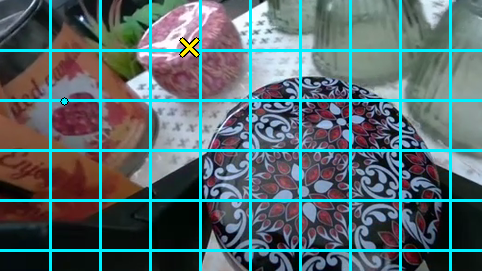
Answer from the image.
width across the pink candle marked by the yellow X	2 inches
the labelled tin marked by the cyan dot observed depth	5 inches
